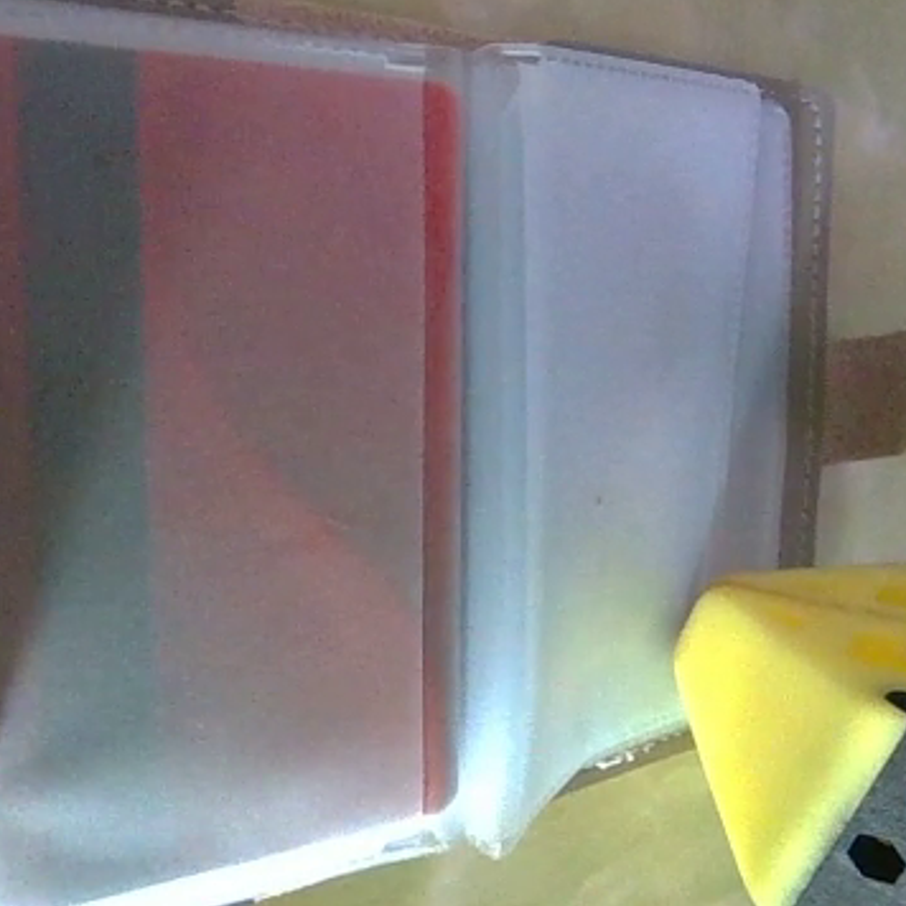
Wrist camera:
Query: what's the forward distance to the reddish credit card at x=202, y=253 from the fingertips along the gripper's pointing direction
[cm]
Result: approximately 2.6 centimeters
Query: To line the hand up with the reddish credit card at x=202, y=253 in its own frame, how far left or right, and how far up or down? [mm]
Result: left: 24 millimeters / up: 35 millimeters
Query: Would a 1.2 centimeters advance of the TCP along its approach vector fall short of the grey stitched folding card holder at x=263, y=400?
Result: yes
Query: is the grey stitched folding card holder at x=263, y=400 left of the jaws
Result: yes
